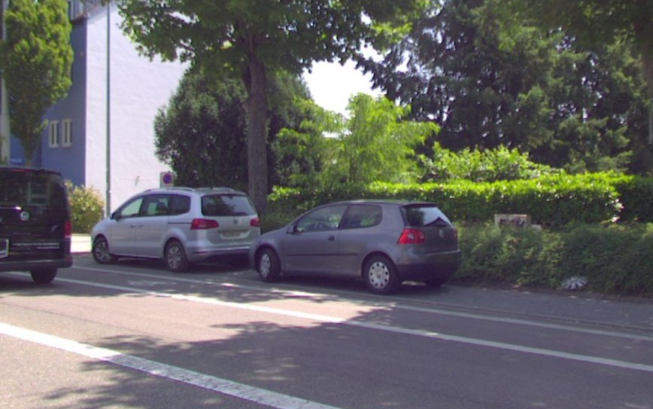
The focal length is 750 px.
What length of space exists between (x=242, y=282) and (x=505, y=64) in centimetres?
2220

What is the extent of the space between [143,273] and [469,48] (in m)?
21.8

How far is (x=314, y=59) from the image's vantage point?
1758cm

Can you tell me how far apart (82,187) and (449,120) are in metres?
28.7

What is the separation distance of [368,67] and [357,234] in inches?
929

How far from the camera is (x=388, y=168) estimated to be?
2277 cm

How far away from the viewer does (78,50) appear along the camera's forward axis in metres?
34.0

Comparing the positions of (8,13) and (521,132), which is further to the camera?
(521,132)

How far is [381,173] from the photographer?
2378 cm

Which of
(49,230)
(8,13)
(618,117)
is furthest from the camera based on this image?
(618,117)

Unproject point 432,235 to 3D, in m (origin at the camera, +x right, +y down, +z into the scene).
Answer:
(1.69, 0.47, 11.89)

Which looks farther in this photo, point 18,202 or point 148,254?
point 148,254

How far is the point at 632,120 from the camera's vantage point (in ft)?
131

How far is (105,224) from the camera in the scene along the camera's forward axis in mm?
11881

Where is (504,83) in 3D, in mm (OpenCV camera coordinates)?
(8677, -5717, 36133)

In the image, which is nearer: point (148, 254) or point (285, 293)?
point (285, 293)

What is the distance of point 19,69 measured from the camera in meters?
32.0

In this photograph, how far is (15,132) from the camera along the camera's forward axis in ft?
105

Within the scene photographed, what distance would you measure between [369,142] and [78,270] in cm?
1212

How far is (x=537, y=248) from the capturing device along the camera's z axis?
41.8 ft

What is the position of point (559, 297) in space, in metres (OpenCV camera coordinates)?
(3.56, 1.38, 11.41)

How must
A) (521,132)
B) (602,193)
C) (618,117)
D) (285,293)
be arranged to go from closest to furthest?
(285,293), (602,193), (521,132), (618,117)

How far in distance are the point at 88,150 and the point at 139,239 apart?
61.9 feet
